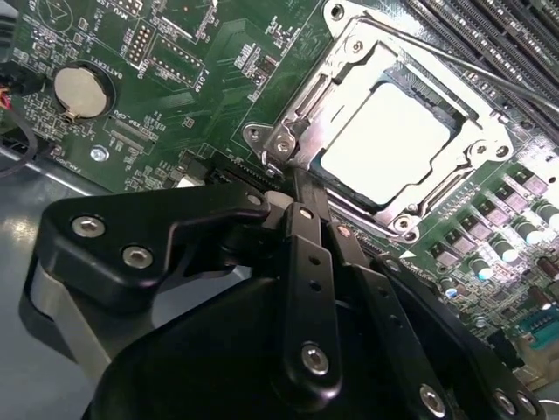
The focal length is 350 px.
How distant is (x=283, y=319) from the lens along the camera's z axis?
0.229 ft

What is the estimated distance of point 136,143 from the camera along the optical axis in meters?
0.155

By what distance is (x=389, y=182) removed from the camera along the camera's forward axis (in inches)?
6.10

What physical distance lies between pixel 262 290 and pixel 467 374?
2.15 inches

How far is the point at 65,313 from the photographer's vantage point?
6.9cm

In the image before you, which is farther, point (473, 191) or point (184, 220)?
point (473, 191)

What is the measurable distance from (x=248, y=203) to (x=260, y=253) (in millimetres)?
17

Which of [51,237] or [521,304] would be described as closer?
[51,237]

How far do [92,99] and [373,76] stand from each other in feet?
0.367

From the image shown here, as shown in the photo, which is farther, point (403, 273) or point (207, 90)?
point (207, 90)

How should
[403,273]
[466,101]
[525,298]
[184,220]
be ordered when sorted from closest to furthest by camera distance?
[184,220] → [403,273] → [466,101] → [525,298]

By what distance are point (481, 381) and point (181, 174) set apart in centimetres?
13.5

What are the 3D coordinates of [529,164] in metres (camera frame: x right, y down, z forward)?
(0.116, -0.020, 0.158)

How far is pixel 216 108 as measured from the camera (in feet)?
0.479

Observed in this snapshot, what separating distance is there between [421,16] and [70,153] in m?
0.158

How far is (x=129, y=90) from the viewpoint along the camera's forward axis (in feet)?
0.468

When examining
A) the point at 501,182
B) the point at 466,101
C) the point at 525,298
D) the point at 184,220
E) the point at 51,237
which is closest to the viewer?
the point at 51,237

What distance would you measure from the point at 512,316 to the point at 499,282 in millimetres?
31

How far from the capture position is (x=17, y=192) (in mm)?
142

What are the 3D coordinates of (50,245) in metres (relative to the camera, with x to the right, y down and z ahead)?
(-0.045, 0.007, 0.067)

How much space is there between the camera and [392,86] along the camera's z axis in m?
0.132

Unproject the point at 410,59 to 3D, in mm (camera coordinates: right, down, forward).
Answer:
(51, -57, 132)

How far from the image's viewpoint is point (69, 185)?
159 millimetres
